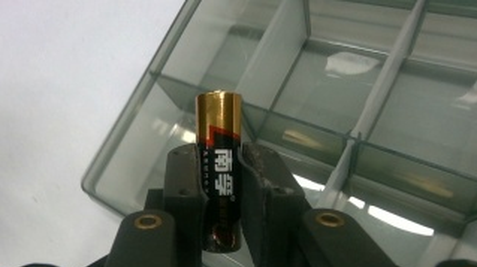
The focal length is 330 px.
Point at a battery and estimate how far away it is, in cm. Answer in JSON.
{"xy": [219, 115], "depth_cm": 8.7}
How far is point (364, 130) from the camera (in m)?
0.121
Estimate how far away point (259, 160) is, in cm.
9.1
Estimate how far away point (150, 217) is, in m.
0.073
